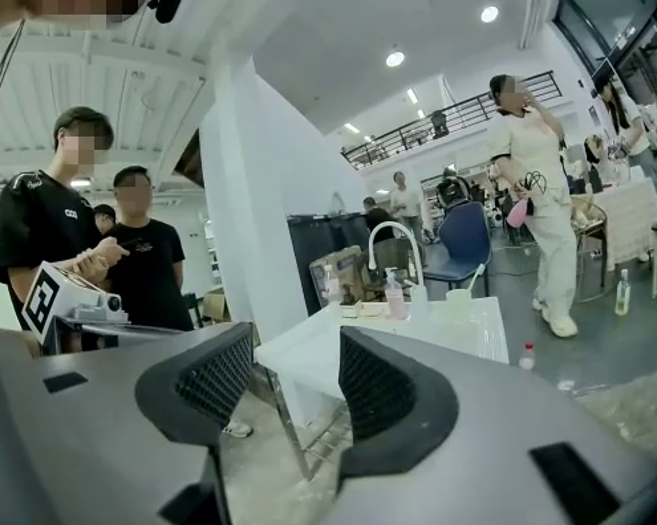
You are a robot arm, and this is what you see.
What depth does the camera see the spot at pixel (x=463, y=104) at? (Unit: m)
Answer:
around 4.08 m
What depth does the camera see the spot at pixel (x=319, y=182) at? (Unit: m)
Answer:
around 2.96 m
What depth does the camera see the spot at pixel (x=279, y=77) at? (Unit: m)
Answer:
around 3.92 m
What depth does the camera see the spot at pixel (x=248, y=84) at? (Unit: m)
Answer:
around 0.94 m
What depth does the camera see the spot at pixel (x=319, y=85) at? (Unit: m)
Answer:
around 4.51 m
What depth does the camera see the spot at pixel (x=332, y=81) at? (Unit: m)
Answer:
around 4.41 m
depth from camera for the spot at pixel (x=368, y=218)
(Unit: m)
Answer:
around 2.55 m
